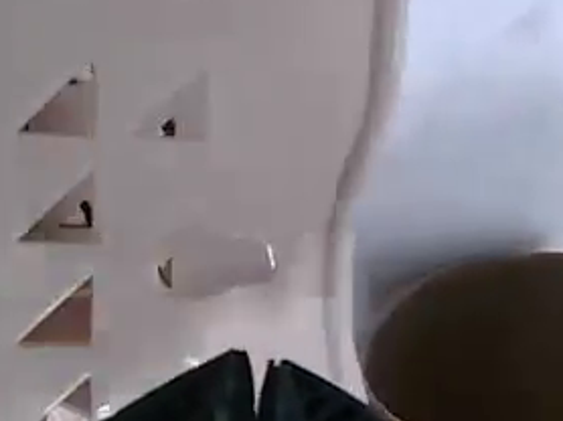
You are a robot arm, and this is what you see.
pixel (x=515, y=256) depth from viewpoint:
21.7 cm
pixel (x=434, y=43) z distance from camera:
21.0 cm
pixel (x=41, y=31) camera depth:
14.6 cm
